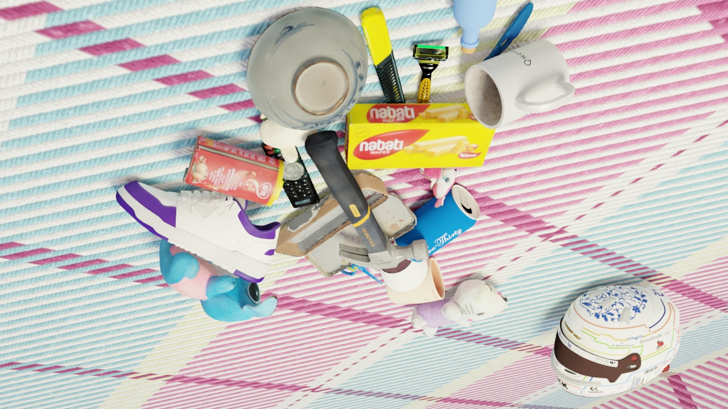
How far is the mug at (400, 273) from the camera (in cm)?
100.1
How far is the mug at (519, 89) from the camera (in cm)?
64.2
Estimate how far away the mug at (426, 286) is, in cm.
107.4
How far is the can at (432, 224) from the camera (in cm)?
90.4
